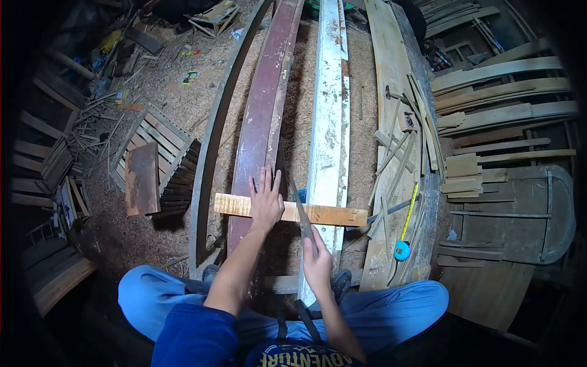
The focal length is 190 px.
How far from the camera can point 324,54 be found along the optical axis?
2.126ft

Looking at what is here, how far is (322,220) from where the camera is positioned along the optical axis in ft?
1.948

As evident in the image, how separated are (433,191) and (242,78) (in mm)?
1363

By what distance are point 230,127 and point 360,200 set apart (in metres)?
0.915

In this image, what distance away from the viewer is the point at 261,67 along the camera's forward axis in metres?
0.582

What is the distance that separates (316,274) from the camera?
0.377 meters

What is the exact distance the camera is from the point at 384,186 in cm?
69.0

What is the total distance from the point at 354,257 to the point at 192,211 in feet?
3.524

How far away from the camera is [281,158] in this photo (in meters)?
1.052

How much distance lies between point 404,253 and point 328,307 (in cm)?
46.5

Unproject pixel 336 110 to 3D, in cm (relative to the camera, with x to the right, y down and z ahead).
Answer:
(13.2, -29.0, 64.4)

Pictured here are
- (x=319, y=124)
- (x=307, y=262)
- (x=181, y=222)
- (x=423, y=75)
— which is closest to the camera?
(x=307, y=262)

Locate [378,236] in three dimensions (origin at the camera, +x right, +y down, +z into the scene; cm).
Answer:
(30.3, 18.5, 67.9)

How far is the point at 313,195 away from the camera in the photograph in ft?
2.003

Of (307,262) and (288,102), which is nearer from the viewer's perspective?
(307,262)

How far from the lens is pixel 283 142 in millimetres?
1046

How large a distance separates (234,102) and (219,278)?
111.4cm

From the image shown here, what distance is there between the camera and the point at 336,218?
60.5 centimetres

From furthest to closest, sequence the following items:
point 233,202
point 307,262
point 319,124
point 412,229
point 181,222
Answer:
point 181,222, point 412,229, point 319,124, point 233,202, point 307,262

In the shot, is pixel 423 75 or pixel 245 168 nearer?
pixel 245 168

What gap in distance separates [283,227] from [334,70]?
836mm

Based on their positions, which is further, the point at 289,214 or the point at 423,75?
the point at 423,75

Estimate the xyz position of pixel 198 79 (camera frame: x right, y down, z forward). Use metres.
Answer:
(-0.745, -0.798, 1.051)
